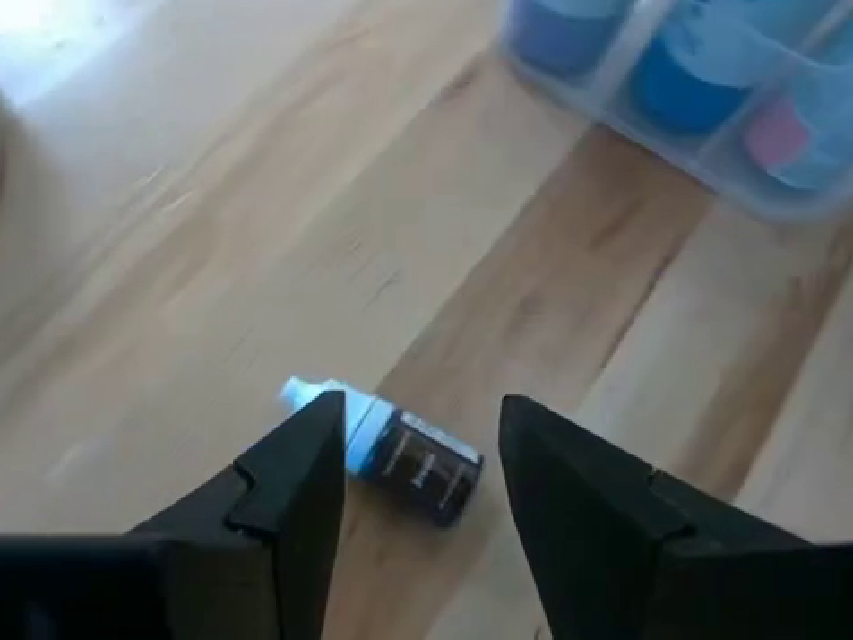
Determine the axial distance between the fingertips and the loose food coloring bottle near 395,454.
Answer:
~0.016 m
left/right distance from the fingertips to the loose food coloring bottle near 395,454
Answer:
left: 0.007 m
